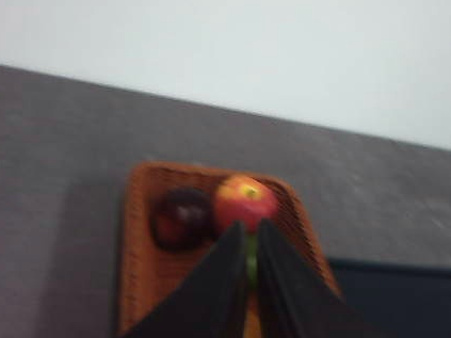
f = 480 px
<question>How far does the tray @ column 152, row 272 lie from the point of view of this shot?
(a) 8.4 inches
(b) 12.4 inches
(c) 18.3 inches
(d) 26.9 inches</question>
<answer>c</answer>
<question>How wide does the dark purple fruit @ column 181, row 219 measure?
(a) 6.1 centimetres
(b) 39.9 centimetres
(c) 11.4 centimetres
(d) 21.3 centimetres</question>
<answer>a</answer>
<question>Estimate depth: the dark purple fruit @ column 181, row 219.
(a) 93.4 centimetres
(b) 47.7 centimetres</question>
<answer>b</answer>
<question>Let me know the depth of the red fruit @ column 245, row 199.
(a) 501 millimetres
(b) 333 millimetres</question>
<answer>a</answer>
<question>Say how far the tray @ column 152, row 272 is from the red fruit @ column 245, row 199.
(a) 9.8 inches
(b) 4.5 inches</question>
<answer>b</answer>
